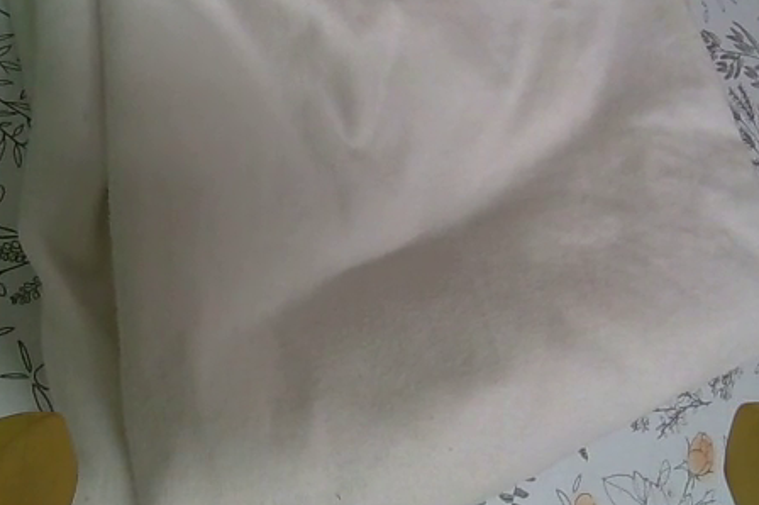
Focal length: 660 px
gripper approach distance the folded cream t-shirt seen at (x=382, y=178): 4 inches.
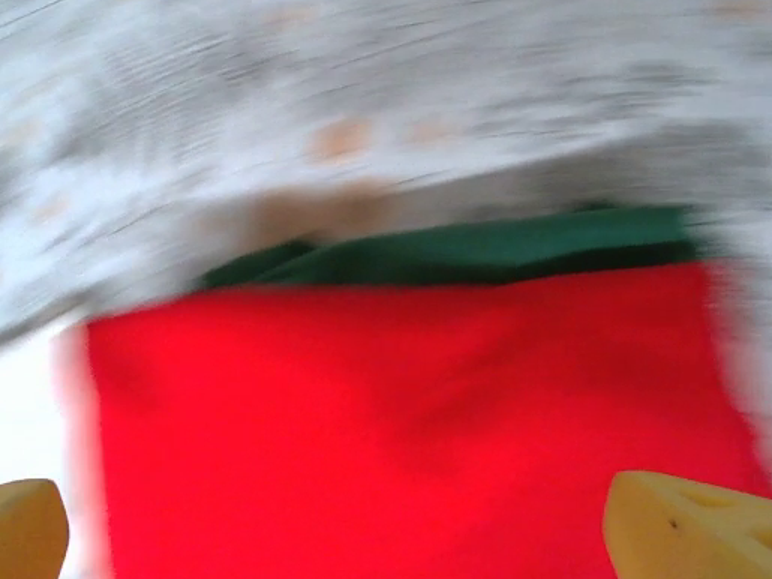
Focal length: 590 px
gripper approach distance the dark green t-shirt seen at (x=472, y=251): 6 inches.
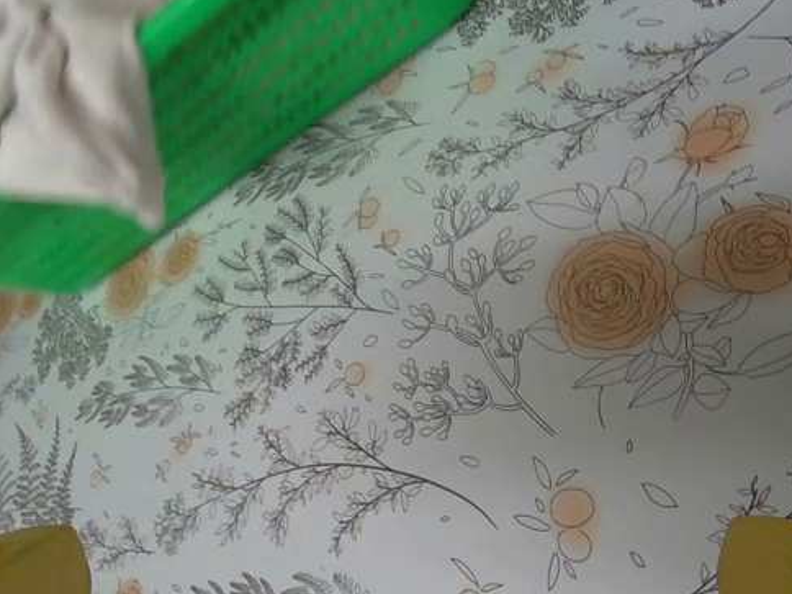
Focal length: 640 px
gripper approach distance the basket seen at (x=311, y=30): 8 inches.
